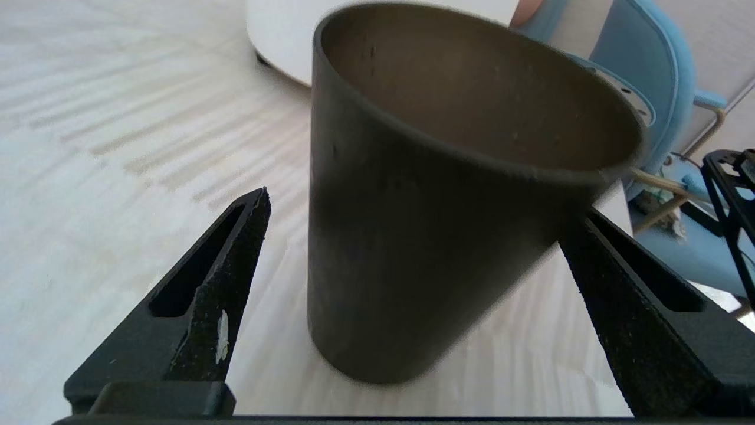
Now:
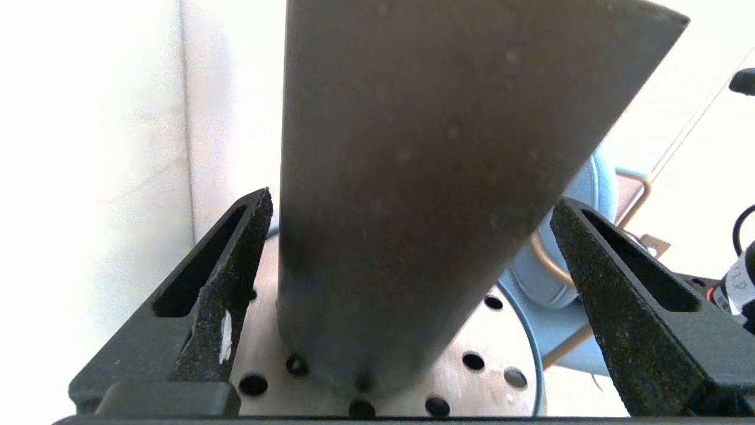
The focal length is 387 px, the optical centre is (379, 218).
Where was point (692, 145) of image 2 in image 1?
out of view
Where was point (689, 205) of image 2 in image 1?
out of view
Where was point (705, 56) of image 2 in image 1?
out of view
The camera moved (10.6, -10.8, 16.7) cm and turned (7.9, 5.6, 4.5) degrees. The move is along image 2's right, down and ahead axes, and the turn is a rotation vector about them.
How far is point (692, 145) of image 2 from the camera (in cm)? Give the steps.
Match in image 1: out of view, so can't triangulate
Depth ≈ 99.3 cm
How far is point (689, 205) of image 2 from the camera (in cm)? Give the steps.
Match in image 1: out of view, so can't triangulate
Depth ≈ 108.0 cm
